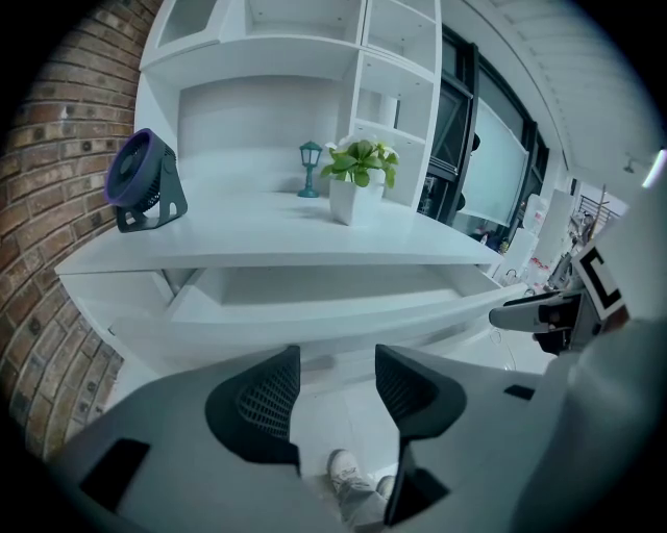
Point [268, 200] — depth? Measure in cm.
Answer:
40.1
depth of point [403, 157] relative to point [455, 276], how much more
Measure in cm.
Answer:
16.6
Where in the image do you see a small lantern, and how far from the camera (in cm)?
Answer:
[310, 170], 47.8 centimeters
